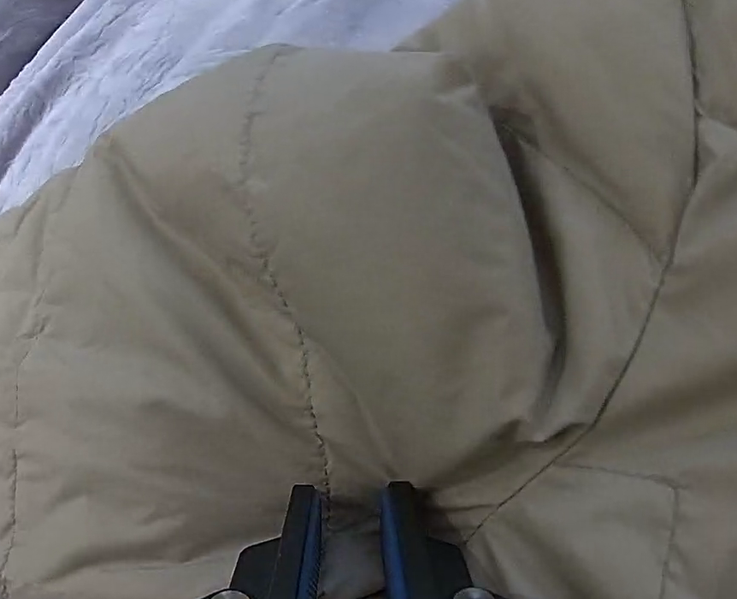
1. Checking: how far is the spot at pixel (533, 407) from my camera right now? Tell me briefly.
Estimated at 4.0 inches.
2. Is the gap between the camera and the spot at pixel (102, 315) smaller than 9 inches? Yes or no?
yes
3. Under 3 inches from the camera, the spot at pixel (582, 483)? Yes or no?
no
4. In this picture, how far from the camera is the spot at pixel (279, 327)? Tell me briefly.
The spot at pixel (279, 327) sits about 4.8 inches away.
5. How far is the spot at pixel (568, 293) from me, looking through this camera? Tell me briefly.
The camera is 4.3 inches from the spot at pixel (568, 293).
